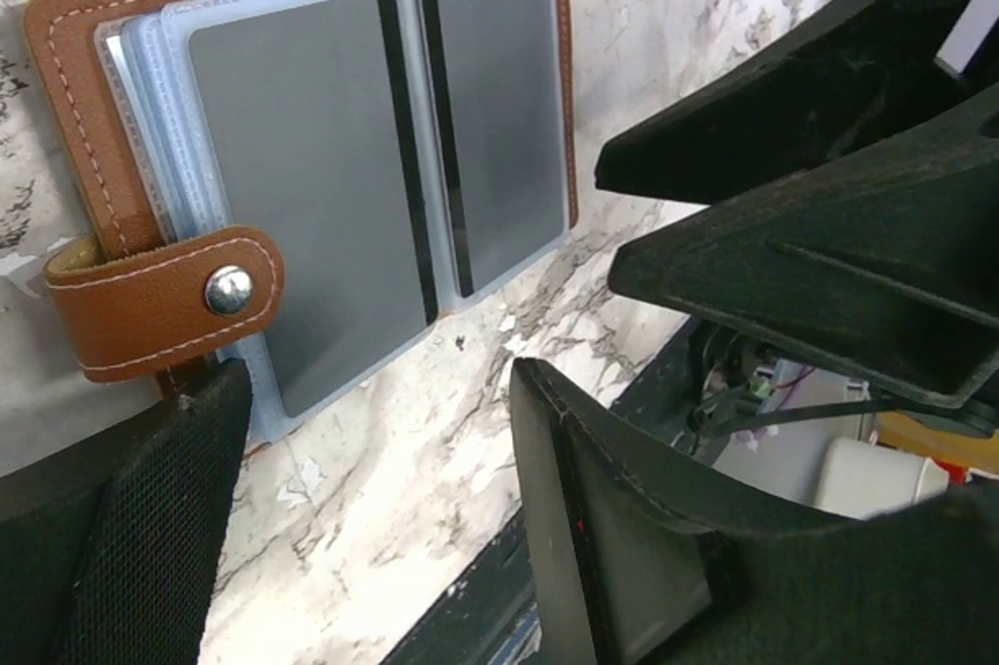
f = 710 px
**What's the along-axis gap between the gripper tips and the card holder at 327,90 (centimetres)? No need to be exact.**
That'd be 5 cm.

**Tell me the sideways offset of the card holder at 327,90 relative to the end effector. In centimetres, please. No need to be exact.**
It's 1 cm to the left.

